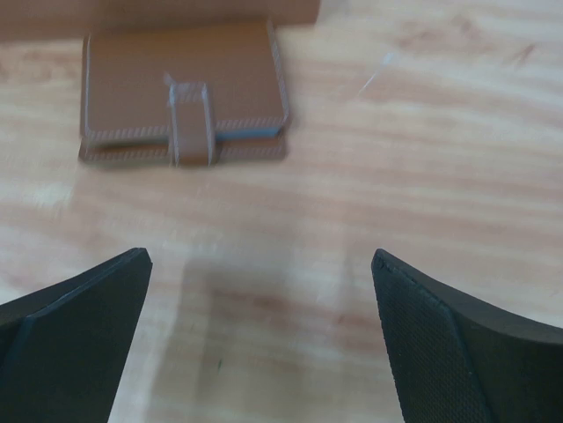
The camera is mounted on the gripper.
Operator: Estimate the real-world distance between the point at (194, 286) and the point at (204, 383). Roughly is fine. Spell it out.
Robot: forty-three millimetres
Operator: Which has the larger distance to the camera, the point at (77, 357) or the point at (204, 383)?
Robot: the point at (204, 383)
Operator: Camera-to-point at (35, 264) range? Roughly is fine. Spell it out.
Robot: one hundred seventy-seven millimetres
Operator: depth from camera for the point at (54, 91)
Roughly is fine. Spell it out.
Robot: two hundred five millimetres
